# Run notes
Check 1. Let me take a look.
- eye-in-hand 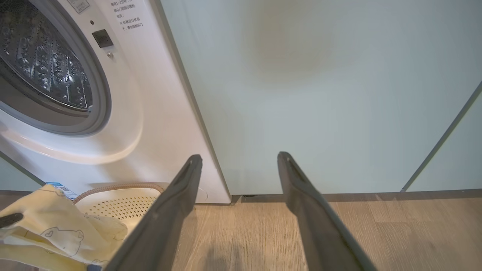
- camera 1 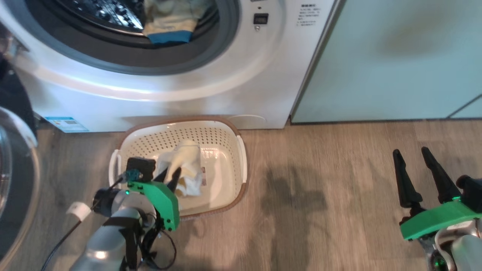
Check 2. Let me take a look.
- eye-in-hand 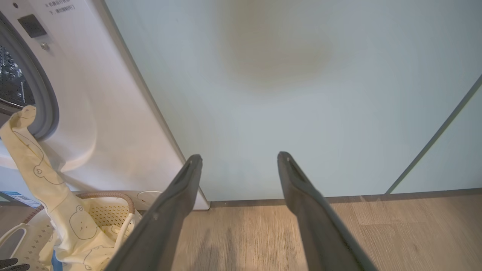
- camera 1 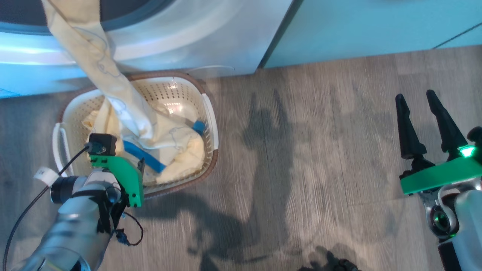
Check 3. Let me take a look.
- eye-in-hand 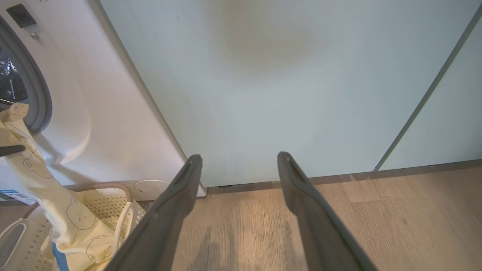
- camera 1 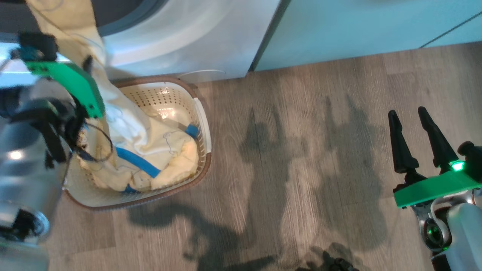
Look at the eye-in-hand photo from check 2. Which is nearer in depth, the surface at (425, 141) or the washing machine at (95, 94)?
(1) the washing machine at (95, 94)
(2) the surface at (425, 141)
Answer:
(1)
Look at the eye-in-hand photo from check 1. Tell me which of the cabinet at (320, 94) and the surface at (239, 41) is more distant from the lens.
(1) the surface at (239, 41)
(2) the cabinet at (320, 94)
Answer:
(2)
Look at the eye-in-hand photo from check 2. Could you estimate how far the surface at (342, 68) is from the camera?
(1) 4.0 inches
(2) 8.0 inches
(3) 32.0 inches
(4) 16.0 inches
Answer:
(2)
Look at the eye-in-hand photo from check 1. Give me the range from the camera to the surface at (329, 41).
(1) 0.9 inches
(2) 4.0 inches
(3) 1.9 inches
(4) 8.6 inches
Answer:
(4)
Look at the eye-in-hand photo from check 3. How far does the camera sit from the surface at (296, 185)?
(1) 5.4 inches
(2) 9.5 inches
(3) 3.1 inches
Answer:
(3)
